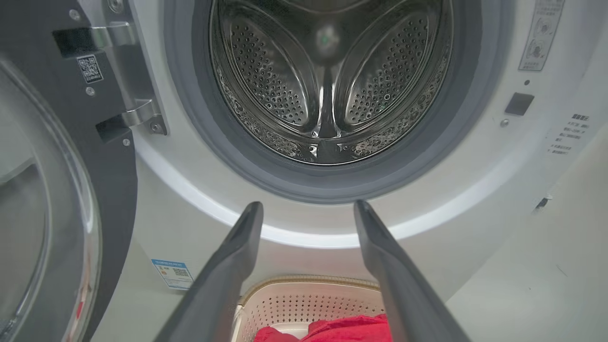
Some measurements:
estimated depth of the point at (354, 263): 38 centimeters
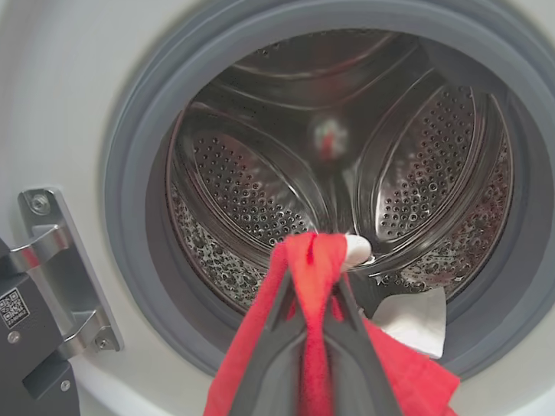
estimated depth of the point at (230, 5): 19 centimeters
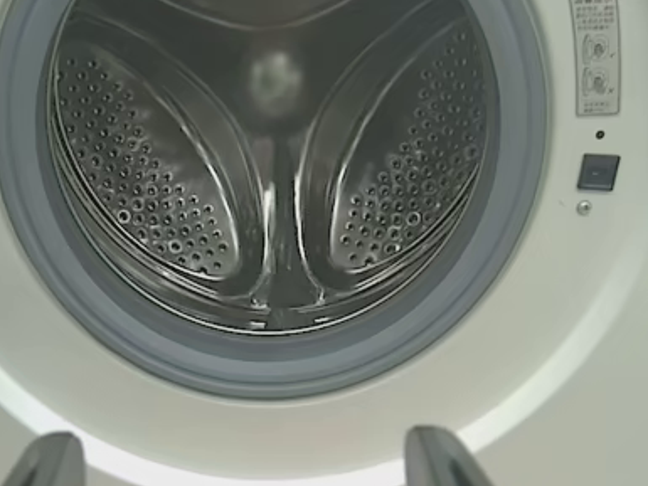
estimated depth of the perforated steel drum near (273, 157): 81 centimeters
